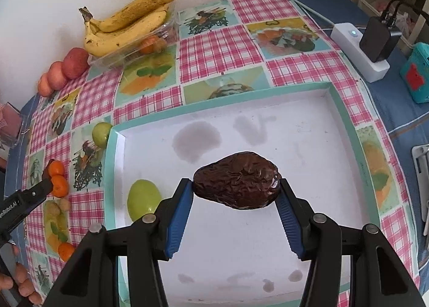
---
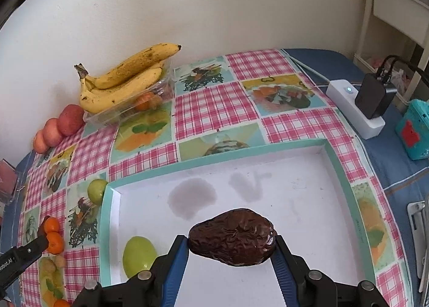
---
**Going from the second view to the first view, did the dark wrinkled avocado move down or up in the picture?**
up

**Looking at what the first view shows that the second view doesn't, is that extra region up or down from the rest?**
down

